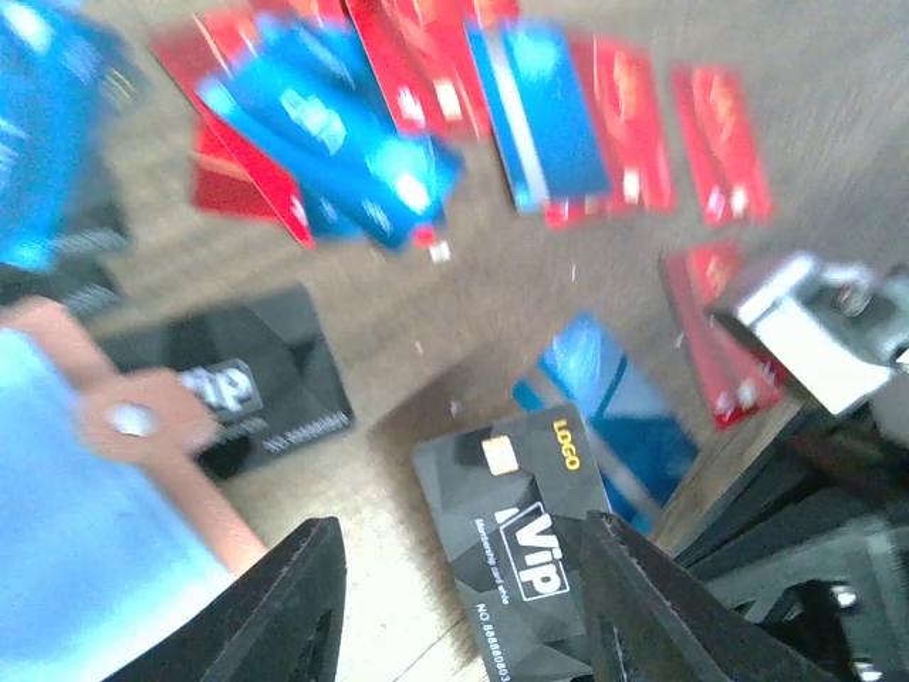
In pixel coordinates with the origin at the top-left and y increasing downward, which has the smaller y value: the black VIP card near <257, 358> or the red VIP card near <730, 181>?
the red VIP card

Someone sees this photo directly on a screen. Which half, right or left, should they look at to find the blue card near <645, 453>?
right

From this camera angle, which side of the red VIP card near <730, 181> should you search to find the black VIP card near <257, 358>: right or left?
left

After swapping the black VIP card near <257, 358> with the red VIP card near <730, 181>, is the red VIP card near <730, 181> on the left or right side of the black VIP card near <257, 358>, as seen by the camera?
left

